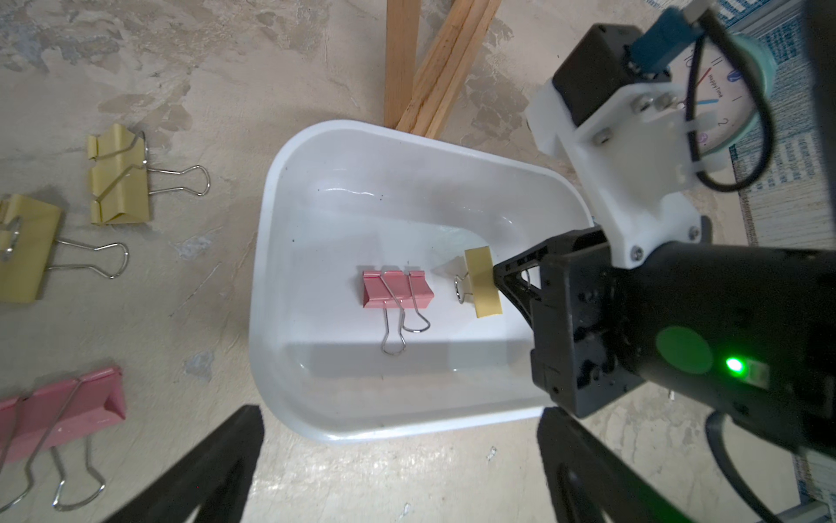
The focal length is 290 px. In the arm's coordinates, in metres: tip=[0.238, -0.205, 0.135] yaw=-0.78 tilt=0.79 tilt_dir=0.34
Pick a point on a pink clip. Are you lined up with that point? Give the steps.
Pink clip: at (375, 295)
Going straight down, the gripper lands at: (336, 370)
Error right in the picture ≈ 0.022 m
Error up in the picture ≈ 0.047 m
Picture right, in the arm's axes = (cos(yaw), sin(yaw)) = (cos(-0.78), sin(-0.78)) = (0.711, -0.703)
Picture up, in the arm's axes = (-sin(yaw), cos(yaw)) = (0.703, 0.711)
Move = error right * picture right + error up * picture up = 0.022 * (0.711, -0.703) + 0.047 * (0.703, 0.711) = (0.049, 0.018) m
New position = tip + move = (0.238, -0.205) + (0.049, 0.018) = (0.287, -0.187) m
Distance to move = sqrt(0.049^2 + 0.018^2) = 0.052 m
Lined up (within 0.02 m)? 0.052 >= 0.02, so no
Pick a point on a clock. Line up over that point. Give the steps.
Clock: at (724, 96)
Going straight down, the gripper lands at: (336, 370)
Error right in the picture ≈ 0.361 m
Error up in the picture ≈ 0.238 m
Picture right, in the arm's axes = (cos(yaw), sin(yaw)) = (cos(-0.78), sin(-0.78)) = (0.711, -0.703)
Picture up, in the arm's axes = (-sin(yaw), cos(yaw)) = (0.703, 0.711)
Move = error right * picture right + error up * picture up = 0.361 * (0.711, -0.703) + 0.238 * (0.703, 0.711) = (0.424, -0.085) m
New position = tip + move = (0.238, -0.205) + (0.424, -0.085) = (0.662, -0.290) m
Distance to move = sqrt(0.424^2 + (-0.085)^2) = 0.432 m
Lined up before moving (within 0.02 m)? 0.432 >= 0.02, so no
